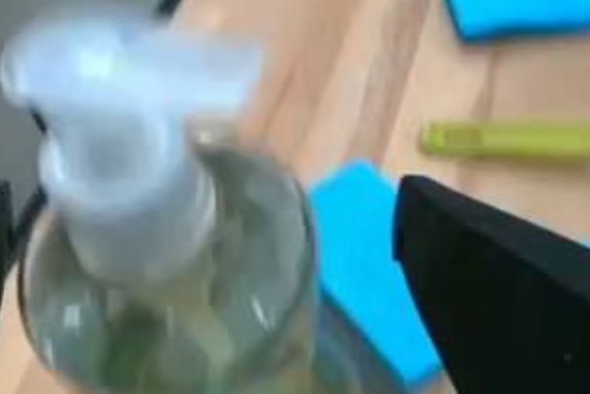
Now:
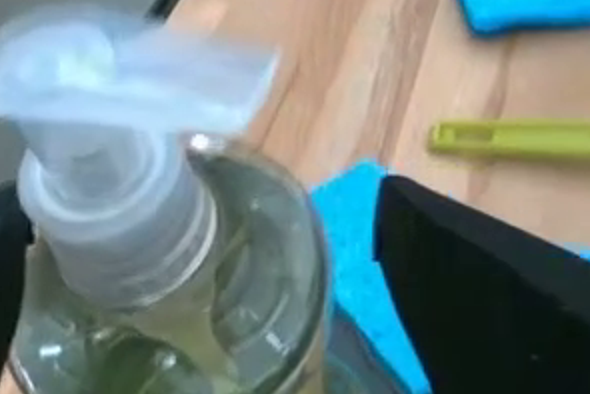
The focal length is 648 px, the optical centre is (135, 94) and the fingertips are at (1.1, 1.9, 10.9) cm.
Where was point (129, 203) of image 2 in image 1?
[138, 185]
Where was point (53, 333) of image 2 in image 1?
[72, 302]
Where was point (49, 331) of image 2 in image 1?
[69, 301]
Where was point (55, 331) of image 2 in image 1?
[74, 301]
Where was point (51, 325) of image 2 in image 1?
[70, 295]
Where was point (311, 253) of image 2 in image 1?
[299, 237]
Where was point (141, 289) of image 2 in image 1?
[148, 265]
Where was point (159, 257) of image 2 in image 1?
[164, 236]
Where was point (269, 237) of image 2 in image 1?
[260, 221]
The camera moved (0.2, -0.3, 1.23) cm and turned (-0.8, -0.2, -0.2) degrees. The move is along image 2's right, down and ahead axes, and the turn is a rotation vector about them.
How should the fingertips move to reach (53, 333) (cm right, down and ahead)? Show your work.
In image 1: (72, 302)
Lens distortion: small
Without the rotation = (72, 302) rotated by (0.8, 0.2, 0.2) degrees = (74, 292)
Disparity in y = 292 - 333 = -41 px
Pixels from centre = 292 - 94 = 198 px
Depth = (focal length * move down - pixels from centre * move ahead) / disparity = (648 * (-0.3) - 198 * 1.23) / (-41) = (-194.4 - 243.54) / (-41) = -437.94 / (-41) = 10.7 cm
Right of the camera = (x - centre x) * depth / focal length = (53 - 135) * 10.7 / 648 = -1.4 cm
Down from the camera = (y - centre y) * depth / focal length = (333 - 94) * 10.7 / 648 = 3.9 cm
From the fingertips = (right, down, depth) - fingertips = (-1.4, 3.9, 10.7) - (1.1, 1.9, 10.9) = (-2.5, 2.0, -0.2) cm
Between the fingers? no
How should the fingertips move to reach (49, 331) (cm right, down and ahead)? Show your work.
In image 1: (69, 301)
Lens distortion: small
Without the rotation = (69, 301) rotated by (0.8, 0.2, 0.2) degrees = (71, 291)
Disparity in y = 291 - 331 = -40 px
Pixels from centre = 291 - 94 = 197 px
Depth = (focal length * move down - pixels from centre * move ahead) / disparity = (648 * (-0.3) - 197 * 1.23) / (-40) = (-194.4 - 242.31) / (-40) = -436.71 / (-40) = 10.9 cm
Right of the camera = (x - centre x) * depth / focal length = (49 - 135) * 10.9 / 648 = -1.4 cm
Down from the camera = (y - centre y) * depth / focal length = (331 - 94) * 10.9 / 648 = 4.0 cm
From the fingertips = (right, down, depth) - fingertips = (-1.4, 4.0, 10.9) - (1.1, 1.9, 10.9) = (-2.5, 2.1, 0.0) cm
Between the fingers? no
